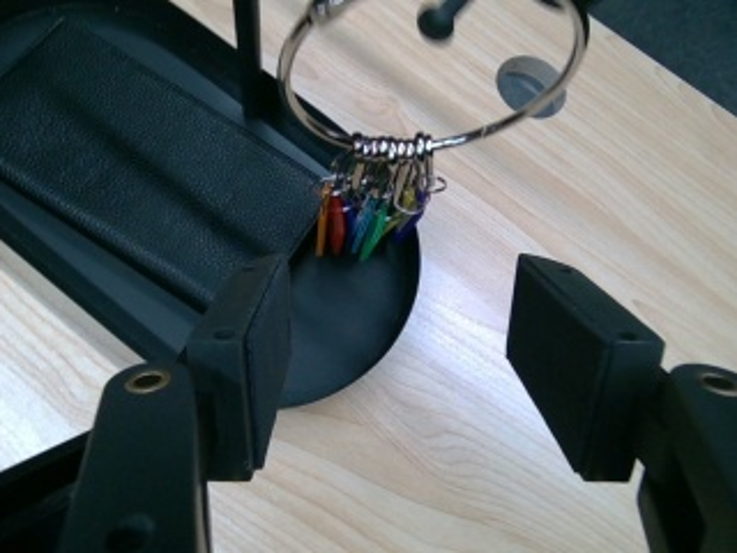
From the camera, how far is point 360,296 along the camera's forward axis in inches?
10.79

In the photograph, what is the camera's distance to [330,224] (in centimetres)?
25.9

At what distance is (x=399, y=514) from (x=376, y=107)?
0.232 m

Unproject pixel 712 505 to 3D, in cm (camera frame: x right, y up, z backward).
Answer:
(3.9, -2.6, -5.7)

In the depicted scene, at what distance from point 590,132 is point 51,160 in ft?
1.045

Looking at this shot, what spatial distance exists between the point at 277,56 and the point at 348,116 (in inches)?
2.34

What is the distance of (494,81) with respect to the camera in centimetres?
32.5

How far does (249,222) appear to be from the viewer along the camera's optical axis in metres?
0.273

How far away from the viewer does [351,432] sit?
258 mm

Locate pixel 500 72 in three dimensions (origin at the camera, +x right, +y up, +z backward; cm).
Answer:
(8.6, 13.3, -32.8)

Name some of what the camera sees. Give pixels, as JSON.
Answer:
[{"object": "key ring", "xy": [431, 86]}]

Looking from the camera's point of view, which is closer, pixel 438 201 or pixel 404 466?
pixel 404 466

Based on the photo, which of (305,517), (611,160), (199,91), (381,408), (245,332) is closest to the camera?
(245,332)

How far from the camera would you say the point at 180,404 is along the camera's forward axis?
0.066 metres

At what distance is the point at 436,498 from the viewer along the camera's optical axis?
10.07 inches

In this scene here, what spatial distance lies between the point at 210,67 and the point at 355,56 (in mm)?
90

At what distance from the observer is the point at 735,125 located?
13.62 inches

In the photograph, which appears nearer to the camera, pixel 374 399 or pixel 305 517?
pixel 305 517
